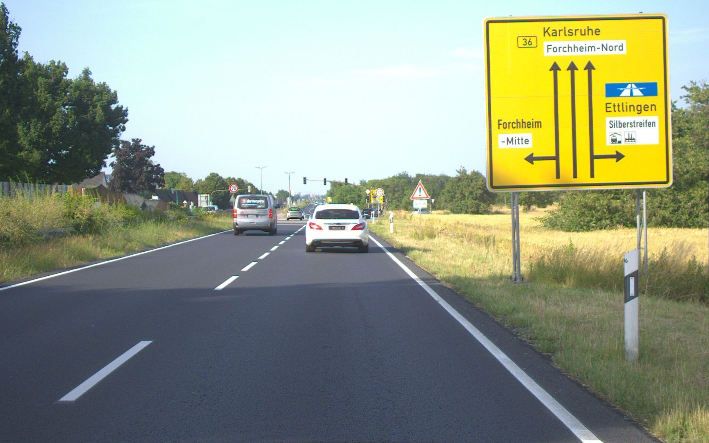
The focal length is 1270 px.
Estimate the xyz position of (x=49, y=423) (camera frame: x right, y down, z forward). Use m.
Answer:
(-2.03, 1.38, 8.50)

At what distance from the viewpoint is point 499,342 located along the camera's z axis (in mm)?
13511

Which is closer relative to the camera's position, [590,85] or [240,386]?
[240,386]

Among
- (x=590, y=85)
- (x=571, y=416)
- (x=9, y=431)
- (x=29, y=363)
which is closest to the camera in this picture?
(x=9, y=431)

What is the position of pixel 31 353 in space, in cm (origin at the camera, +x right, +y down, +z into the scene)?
(-310, 131, 1222)

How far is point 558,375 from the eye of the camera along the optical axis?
11000mm

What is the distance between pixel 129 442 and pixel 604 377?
4137 millimetres

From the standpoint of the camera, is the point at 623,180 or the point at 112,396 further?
the point at 623,180

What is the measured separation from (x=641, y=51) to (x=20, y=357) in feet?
49.8

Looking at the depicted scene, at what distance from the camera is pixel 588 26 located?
2372 cm

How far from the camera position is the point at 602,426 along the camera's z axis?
852cm

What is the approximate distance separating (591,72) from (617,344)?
1194 centimetres

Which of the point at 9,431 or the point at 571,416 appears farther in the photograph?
the point at 571,416

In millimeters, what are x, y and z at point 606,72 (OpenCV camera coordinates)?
(4765, -2685, 23749)

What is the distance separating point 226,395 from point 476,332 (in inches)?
207

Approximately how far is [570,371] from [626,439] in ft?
11.2

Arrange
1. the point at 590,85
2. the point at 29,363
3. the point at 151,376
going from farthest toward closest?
the point at 590,85
the point at 29,363
the point at 151,376

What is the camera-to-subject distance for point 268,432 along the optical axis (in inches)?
325

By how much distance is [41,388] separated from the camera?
10.1 metres

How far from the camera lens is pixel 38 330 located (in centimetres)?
1442

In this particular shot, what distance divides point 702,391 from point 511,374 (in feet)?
5.80

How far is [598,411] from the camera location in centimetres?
917

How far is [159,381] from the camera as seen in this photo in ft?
34.7
